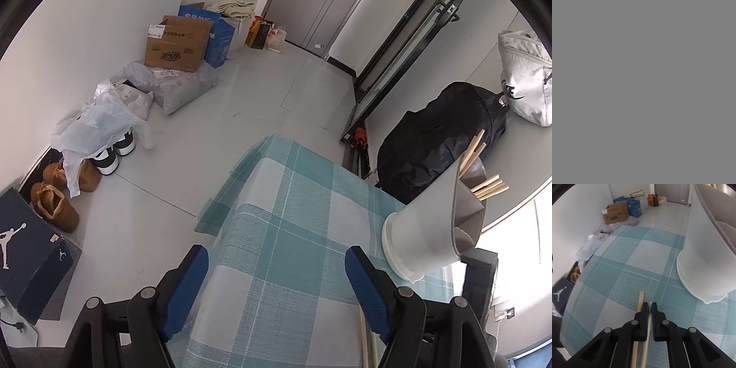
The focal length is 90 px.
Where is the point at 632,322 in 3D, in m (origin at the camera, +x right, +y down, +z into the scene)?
(-0.012, 0.045, 0.076)

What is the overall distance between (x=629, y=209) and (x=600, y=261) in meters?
1.072

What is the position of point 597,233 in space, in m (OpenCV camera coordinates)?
(-0.532, -0.492, 0.812)

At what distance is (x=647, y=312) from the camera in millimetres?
100

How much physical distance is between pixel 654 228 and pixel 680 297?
97.8cm

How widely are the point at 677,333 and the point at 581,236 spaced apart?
3.448 feet

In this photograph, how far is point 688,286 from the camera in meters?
0.109

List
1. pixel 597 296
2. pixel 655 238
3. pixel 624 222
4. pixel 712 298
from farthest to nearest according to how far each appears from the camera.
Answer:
1. pixel 624 222
2. pixel 655 238
3. pixel 597 296
4. pixel 712 298

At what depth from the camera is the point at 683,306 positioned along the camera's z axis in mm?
114

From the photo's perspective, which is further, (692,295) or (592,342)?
(692,295)

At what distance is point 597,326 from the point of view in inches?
4.41

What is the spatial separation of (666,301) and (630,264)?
9.1 centimetres

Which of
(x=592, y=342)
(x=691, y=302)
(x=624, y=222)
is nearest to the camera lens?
(x=592, y=342)

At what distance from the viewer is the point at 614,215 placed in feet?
2.509

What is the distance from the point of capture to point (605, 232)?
875 millimetres

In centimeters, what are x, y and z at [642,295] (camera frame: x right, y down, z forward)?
(-0.2, 3.0, 12.9)

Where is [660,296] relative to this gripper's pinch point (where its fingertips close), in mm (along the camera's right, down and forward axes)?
(15, -15, 1)

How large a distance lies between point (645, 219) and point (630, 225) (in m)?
0.311

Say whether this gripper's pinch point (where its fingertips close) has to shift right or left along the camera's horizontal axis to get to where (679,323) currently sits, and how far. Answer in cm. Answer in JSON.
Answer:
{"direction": "right", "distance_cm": 3.9}

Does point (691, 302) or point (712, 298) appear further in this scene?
point (691, 302)

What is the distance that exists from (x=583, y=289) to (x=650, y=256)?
0.152 meters

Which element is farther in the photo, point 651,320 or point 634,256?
point 634,256

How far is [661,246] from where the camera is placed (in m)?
0.174

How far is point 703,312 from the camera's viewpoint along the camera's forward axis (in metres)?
0.104

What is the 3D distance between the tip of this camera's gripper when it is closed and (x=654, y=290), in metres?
0.024

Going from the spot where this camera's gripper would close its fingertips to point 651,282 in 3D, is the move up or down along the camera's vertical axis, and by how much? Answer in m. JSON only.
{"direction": "up", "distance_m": 0.036}

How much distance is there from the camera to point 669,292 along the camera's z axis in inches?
5.04
